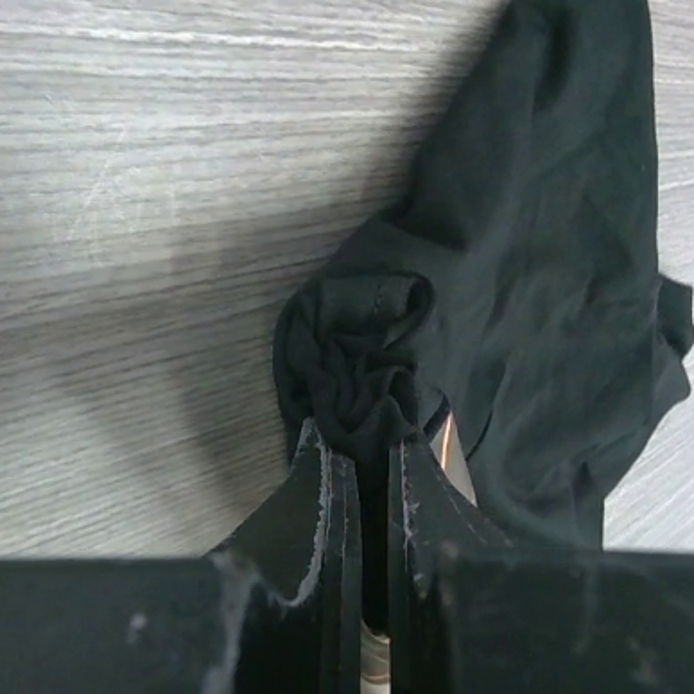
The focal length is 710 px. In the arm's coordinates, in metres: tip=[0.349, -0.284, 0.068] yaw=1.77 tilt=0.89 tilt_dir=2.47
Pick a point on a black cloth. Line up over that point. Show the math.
Black cloth: at (503, 296)
Where the gripper would land: (289, 396)
Error right in the picture ≈ 0.092 m
Error up in the picture ≈ 0.006 m
Picture right, in the arm's axes = (cos(yaw), sin(yaw)) = (cos(1.77), sin(1.77)) = (-0.198, 0.980)
Picture up, in the arm's axes = (-sin(yaw), cos(yaw)) = (-0.980, -0.198)
Move = error right · picture right + error up · picture up = 0.092 · (-0.198, 0.980) + 0.006 · (-0.980, -0.198) = (-0.024, 0.089) m
Goal = tip + move = (0.349, -0.284) + (-0.024, 0.089) = (0.325, -0.195) m
Distance to move = √((-0.024)² + 0.089²) = 0.092 m
Lined up before moving (within 0.02 m)? 0.092 ≥ 0.02, so no
